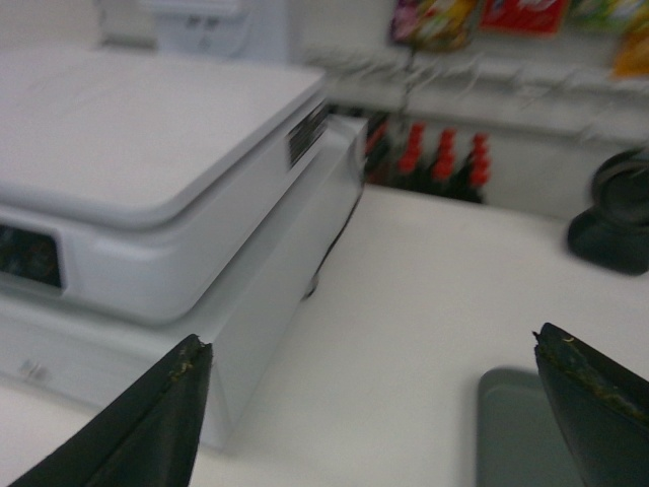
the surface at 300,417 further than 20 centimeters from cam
Yes
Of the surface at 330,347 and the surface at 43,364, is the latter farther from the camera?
No
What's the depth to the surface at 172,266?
Roughly 21.8 centimeters.
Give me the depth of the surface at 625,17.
Around 76.3 centimeters.
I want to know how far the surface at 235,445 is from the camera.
30.8 centimeters.
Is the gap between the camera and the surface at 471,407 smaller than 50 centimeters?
Yes
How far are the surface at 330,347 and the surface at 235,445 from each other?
About 12.3 centimeters apart.
